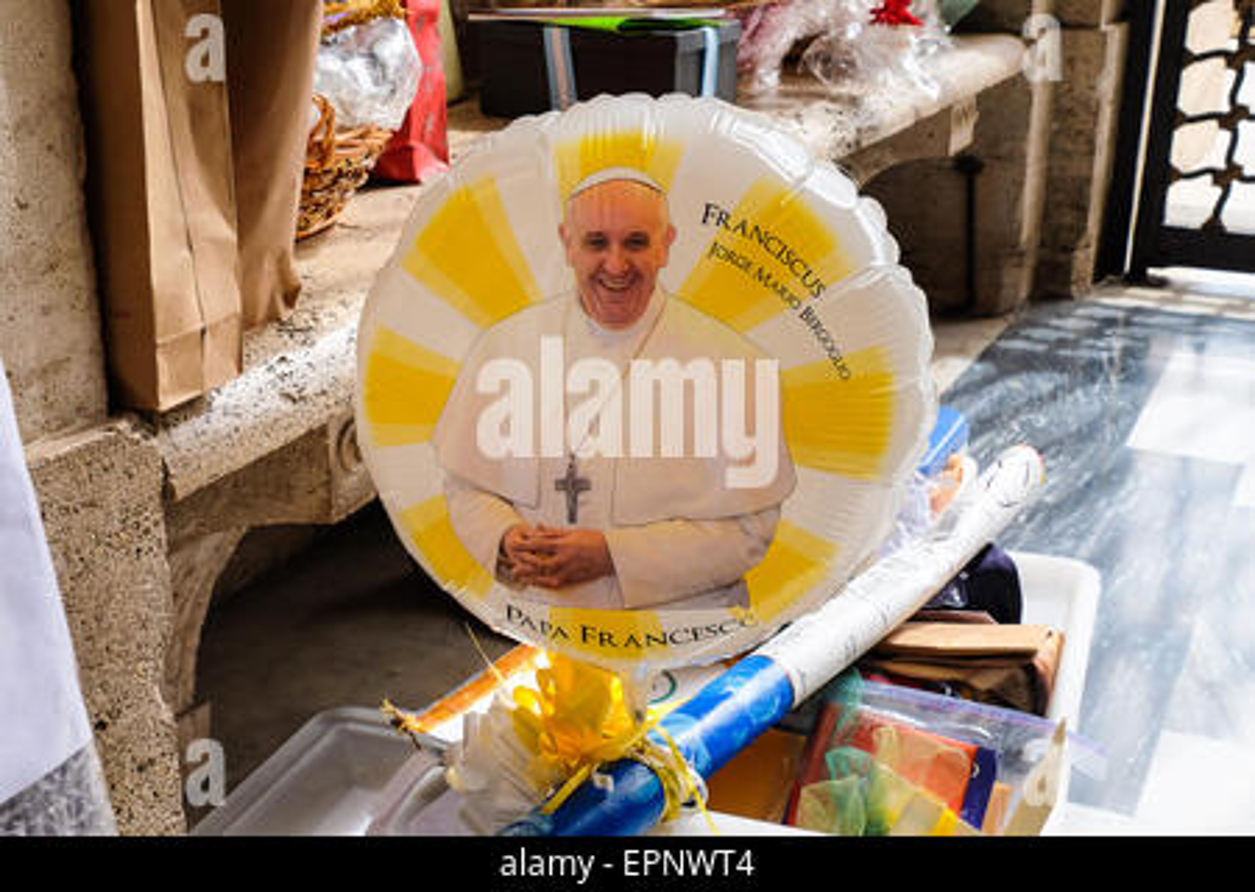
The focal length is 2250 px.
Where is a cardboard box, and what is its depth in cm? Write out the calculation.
Location: (598, 62)
Edge pixels: (481, 68), (734, 57)
Span in the image = √((734 − 481)² + (68 − 57)²) = 253 px
True span ≈ 30.7 cm
Depth = focal length × true span ÷ span in the image = 2250 × 30.7 ÷ 253 = 273.0 cm
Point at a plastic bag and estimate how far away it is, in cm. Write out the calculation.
Location: (921, 762)
Edge pixels: (804, 767), (1103, 756)
Span in the image = √((1103 − 804)² + (767 − 756)²) = 299 px
True span ≈ 25.0 cm
Depth = focal length × true span ÷ span in the image = 2250 × 25.0 ÷ 299 = 188.1 cm
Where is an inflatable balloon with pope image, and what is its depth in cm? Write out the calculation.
Location: (642, 380)
Edge pixels: (397, 531), (888, 235)
Span in the image = √((888 − 397)² + (531 − 235)²) = 573 px
True span ≈ 40.9 cm
Depth = focal length × true span ÷ span in the image = 2250 × 40.9 ÷ 573 = 160.6 cm
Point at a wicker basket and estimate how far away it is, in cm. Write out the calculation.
Location: (336, 168)
Edge pixels: (305, 238), (352, 129)
Span in the image = √((352 − 305)² + (238 − 129)²) = 119 px
True span ≈ 12.0 cm
Depth = focal length × true span ÷ span in the image = 2250 × 12.0 ÷ 119 = 226.9 cm
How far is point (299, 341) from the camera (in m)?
2.024
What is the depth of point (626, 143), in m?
1.593
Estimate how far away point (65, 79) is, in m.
1.748
